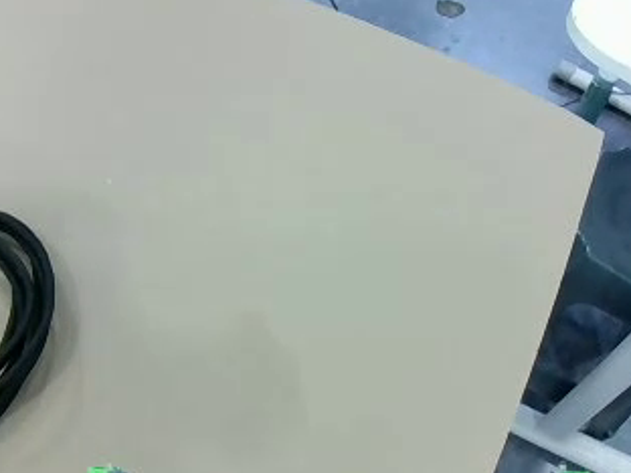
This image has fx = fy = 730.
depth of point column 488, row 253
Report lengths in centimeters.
I'd say 41 cm.

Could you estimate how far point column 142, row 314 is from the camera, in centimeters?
36 cm.

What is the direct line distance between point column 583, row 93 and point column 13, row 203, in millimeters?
roughly 1748 mm

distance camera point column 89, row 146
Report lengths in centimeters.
I'd say 42 cm.

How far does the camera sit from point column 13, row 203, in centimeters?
Somewhere near 39 cm.

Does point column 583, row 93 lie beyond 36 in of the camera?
yes

